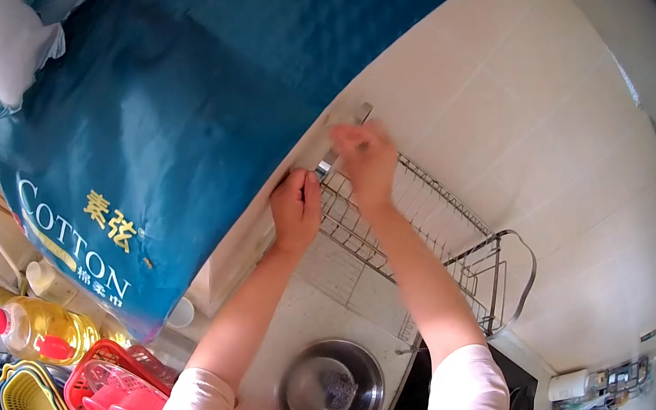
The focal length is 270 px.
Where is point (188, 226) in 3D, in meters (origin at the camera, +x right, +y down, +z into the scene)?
(-0.036, 0.005, 0.065)

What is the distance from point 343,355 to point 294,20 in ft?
1.926

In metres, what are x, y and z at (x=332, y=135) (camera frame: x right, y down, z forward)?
(0.007, -0.088, 0.340)

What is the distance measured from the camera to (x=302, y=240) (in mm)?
330

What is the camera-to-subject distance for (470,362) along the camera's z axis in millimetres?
229

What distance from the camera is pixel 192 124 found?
0.196ft

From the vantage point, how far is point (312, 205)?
0.327 metres

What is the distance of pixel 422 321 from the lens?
298 mm

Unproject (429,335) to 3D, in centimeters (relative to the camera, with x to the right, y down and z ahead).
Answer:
(13.0, 15.6, 29.3)

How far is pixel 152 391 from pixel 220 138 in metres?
0.404

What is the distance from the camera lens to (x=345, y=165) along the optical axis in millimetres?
331

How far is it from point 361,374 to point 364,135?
0.482 meters

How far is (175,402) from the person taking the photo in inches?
8.06

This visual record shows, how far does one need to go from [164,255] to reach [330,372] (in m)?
0.515

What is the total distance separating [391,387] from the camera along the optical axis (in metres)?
0.550

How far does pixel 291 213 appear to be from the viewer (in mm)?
327
